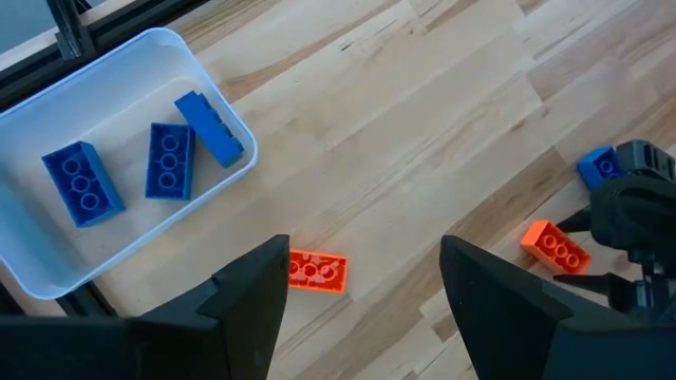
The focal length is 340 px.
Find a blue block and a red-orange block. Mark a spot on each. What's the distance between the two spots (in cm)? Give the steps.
Blue block: pixel (74, 164), depth: about 27.9 cm
Red-orange block: pixel (545, 242), depth: about 34.5 cm
Gap across the image: about 43.4 cm
Depth gap = 34.5 - 27.9 = 6.6 cm
Straight-line distance = sqrt(gap across the image^2 + depth gap^2) = sqrt(43.4^2 + 6.6^2) = 43.9 cm
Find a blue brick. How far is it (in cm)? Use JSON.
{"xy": [597, 165], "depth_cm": 36.1}
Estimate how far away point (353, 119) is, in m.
0.338
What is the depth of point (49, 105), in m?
0.251
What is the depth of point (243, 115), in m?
0.320
